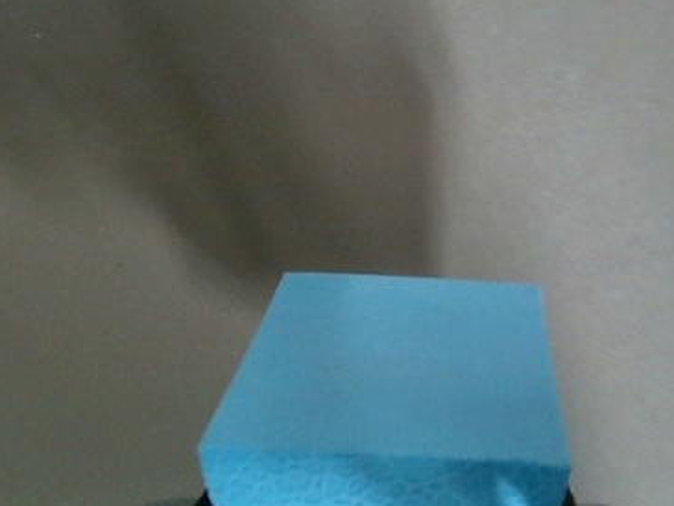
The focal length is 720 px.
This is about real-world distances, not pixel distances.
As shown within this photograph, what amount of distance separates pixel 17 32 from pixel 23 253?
0.064 m

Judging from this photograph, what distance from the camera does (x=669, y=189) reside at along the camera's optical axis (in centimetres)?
20.4

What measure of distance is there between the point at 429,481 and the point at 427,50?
12.1cm

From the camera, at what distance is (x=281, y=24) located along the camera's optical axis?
191 mm

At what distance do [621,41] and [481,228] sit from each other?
0.218 ft

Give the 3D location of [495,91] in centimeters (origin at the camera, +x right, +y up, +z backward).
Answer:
(4.4, 4.5, -19.5)

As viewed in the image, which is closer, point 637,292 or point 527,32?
point 527,32

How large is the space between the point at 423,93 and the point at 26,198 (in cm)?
11.5

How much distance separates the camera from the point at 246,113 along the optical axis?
0.660ft

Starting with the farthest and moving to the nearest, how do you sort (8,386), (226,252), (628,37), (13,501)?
(13,501)
(8,386)
(226,252)
(628,37)

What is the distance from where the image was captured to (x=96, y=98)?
202 millimetres

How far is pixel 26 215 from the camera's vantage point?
217 mm

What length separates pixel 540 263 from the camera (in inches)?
8.52

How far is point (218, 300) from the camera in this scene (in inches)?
8.90

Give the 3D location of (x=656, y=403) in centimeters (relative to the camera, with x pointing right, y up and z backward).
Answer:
(11.1, -5.3, -23.7)

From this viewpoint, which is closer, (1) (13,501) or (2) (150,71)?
(2) (150,71)

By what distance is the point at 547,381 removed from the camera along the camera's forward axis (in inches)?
5.01

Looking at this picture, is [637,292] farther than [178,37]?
Yes

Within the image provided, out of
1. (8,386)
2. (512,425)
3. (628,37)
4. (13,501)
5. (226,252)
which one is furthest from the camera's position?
(13,501)

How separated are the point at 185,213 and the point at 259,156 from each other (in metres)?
0.028

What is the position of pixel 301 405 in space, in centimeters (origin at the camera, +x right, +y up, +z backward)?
(-0.6, -2.6, -12.3)

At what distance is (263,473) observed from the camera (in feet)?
0.378

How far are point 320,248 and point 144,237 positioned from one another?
51 millimetres
